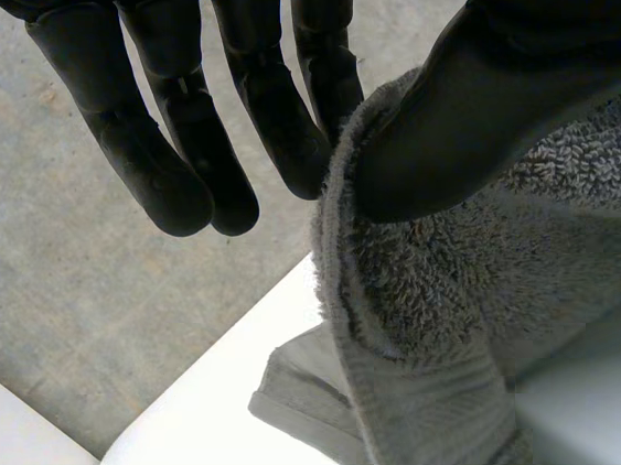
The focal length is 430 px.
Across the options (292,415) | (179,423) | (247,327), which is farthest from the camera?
(247,327)

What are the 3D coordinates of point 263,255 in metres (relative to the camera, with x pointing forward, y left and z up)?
(0.670, 0.073, -0.035)

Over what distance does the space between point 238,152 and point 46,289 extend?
331mm

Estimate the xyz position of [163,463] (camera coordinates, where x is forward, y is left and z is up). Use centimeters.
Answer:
(45.8, 15.8, -25.0)

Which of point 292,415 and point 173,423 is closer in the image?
point 292,415

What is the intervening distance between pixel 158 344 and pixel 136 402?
0.311 ft

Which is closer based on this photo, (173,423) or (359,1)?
(173,423)

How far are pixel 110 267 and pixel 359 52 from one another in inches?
19.52

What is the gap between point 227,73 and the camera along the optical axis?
0.630m

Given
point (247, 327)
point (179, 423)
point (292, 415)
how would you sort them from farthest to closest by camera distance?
point (247, 327)
point (179, 423)
point (292, 415)

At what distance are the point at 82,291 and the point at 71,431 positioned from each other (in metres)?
0.209

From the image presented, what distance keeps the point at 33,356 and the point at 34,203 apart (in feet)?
0.708

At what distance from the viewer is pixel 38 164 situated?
0.575 metres

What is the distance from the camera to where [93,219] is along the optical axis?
60.0 cm

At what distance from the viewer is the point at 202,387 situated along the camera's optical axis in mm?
552

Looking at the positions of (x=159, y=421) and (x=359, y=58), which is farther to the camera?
(x=359, y=58)

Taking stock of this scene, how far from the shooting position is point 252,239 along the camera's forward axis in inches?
26.10

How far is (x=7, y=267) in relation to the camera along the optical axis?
0.577 m

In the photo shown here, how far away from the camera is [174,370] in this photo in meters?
0.648

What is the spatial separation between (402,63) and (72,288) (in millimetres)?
606

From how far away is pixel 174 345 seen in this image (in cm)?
64.6

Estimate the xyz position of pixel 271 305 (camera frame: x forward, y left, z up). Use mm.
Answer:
(613, 55, -104)

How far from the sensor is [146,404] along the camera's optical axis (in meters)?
0.641
